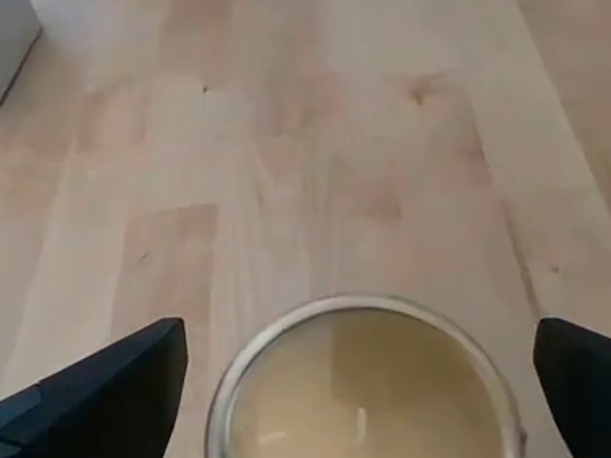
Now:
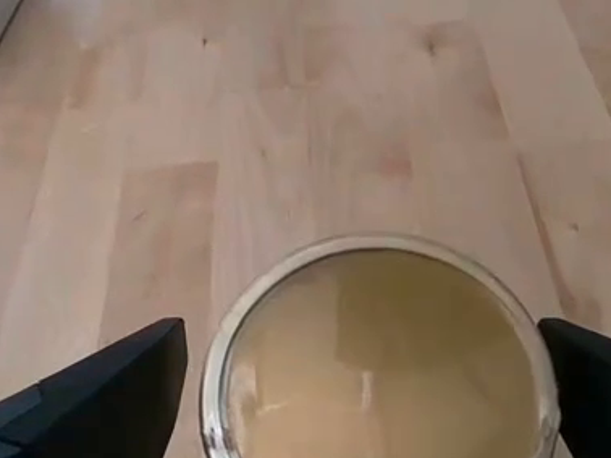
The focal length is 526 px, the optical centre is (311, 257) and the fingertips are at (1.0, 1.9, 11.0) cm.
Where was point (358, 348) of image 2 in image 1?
[350, 395]
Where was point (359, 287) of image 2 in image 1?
[351, 340]
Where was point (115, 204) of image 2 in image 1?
[120, 245]
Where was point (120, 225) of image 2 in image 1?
[125, 265]
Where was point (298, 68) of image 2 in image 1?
[294, 117]
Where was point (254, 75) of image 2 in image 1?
[252, 123]
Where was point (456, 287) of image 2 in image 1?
[434, 343]
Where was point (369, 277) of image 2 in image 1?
[360, 332]
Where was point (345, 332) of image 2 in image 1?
[338, 380]
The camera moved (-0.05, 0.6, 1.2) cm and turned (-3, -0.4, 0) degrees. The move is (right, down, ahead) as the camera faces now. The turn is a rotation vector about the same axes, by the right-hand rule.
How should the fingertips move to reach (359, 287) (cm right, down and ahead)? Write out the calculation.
In image 1: (351, 340)
Lens distortion: small
Corrected for the turn = (351, 340) rotated by (3, 0.4, 0) degrees = (354, 312)
Parallax in y = 312 - 287 = 25 px
Pixels from centre = 312 - 257 = 55 px
Depth = (focal length × move down - pixels from centre × move ahead) / parallax = (526 × 0.6 - 55 × 1.2) / 25 = (315.6 - 66) / 25 = 249.6 / 25 = 10.0 cm
Right of the camera = (x - centre x) × depth / focal length = (359 - 311) × 10.0 / 526 = 0.9 cm
Down from the camera = (y - centre y) × depth / focal length = (287 - 257) × 10.0 / 526 = 0.6 cm
From the fingertips = (right, down, depth) - fingertips = (0.9, 0.6, 10.0) - (1.0, 1.9, 11.0) = (-0.1, -1.3, -1.0) cm
Between the fingers? maybe
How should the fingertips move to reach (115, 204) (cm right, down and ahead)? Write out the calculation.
In image 1: (120, 245)
Lens distortion: small, but there's too little parallax to triangulate reliably
Depth by eye ≈ 25.5 cm
Right of the camera = (x - centre x) × depth / focal length = (115 - 311) × 25.5 / 526 = -9.5 cm
Down from the camera = (y - centre y) × depth / focal length = (204 - 257) × 25.5 / 526 = -2.6 cm
From the fingertips = (right, down, depth) - fingertips = (-9.5, -2.6, 25.5) - (1.0, 1.9, 11.0) = (-10.5, -4.5, 14.5) cm
Between the fingers? no
